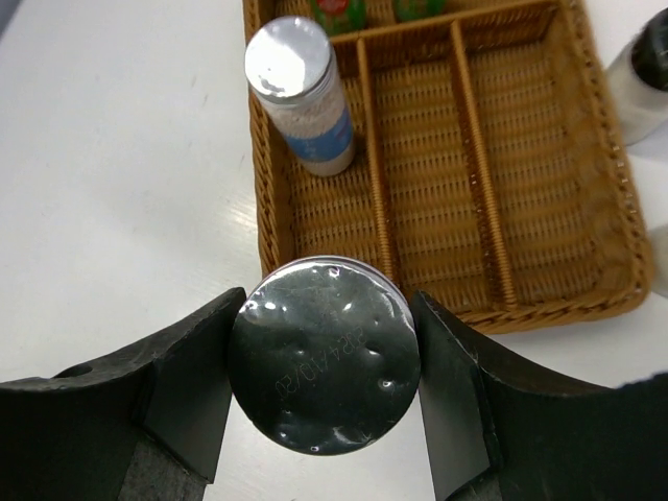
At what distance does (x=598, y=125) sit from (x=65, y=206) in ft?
1.725

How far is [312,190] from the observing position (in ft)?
1.313

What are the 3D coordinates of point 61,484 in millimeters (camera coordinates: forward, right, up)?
(58, -41, -34)

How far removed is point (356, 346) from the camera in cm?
11.7

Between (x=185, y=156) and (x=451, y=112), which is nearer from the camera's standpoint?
(x=451, y=112)

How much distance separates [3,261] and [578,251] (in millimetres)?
586

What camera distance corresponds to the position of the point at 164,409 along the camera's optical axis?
8.3cm

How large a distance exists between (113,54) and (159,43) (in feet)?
0.191

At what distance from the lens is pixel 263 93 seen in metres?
0.259

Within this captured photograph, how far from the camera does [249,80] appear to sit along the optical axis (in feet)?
0.857

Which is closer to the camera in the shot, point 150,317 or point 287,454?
point 287,454

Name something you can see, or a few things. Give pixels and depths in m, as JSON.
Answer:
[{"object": "basket", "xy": [543, 313], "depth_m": 0.301}]

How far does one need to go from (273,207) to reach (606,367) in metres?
0.312

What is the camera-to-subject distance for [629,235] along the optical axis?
11.84 inches

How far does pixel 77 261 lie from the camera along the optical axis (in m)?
0.433

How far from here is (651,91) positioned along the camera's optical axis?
11.59 inches

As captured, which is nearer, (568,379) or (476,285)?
(568,379)

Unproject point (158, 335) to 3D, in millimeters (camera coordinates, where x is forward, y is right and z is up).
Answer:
(100, -45, -21)
